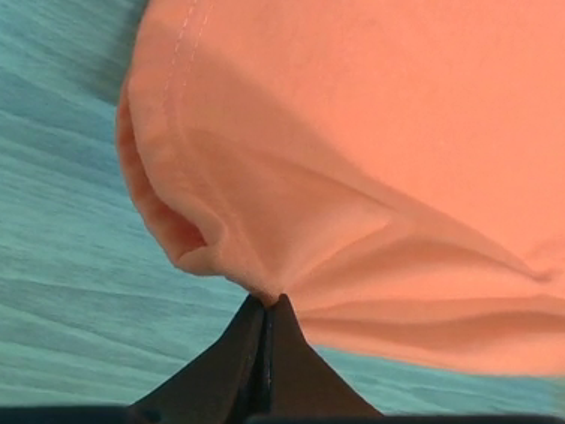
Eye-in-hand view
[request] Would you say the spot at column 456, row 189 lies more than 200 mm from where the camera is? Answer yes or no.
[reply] Yes.
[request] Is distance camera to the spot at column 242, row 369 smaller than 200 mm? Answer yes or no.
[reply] Yes.
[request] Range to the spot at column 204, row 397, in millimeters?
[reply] Depth: 81 mm.
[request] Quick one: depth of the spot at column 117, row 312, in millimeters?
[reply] Maybe 235 mm.
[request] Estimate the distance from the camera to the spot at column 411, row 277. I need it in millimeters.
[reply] It's roughly 263 mm from the lens.
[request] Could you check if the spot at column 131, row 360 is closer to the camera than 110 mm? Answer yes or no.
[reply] No.
